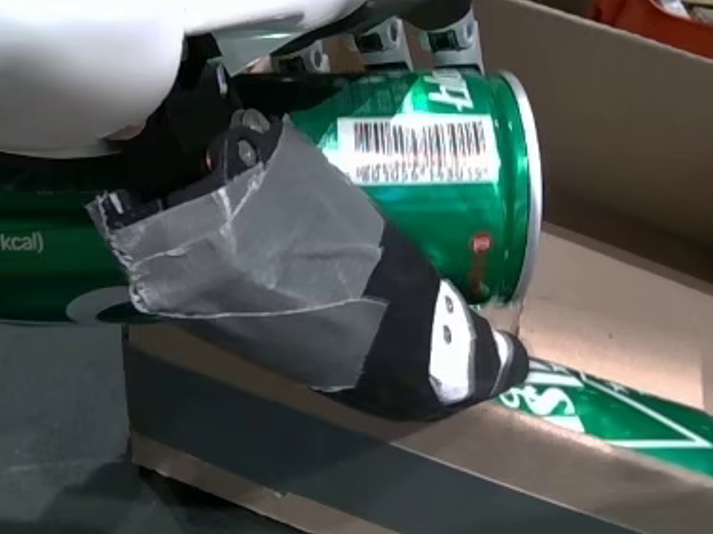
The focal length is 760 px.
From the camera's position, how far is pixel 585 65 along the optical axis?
0.347 m

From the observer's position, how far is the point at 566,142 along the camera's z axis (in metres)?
0.378

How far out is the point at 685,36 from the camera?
1141 millimetres

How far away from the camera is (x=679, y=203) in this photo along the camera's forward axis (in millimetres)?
385

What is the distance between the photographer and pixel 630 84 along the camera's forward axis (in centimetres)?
34.6

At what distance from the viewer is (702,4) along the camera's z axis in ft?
4.028

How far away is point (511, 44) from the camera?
0.349m

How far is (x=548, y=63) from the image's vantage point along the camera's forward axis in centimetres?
35.1

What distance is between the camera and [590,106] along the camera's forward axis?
0.360 m
